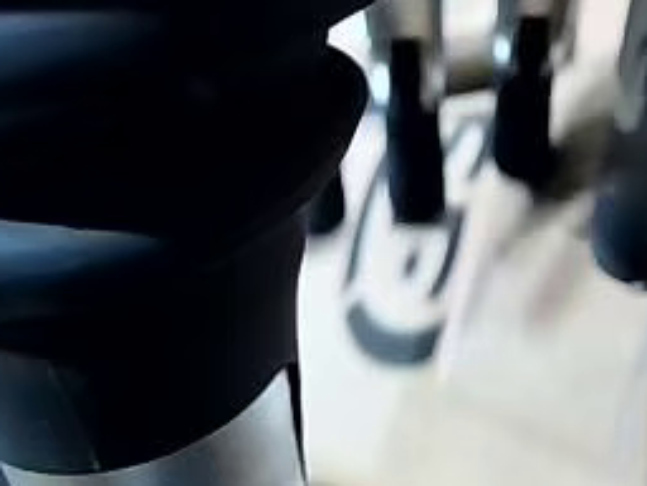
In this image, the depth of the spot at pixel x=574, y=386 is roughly twelve centimetres.
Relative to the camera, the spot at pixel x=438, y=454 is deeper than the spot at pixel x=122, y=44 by nine centimetres.
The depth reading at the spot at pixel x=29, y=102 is six centimetres.
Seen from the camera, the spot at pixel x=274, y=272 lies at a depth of seven centimetres.
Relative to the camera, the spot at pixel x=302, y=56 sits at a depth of six centimetres.
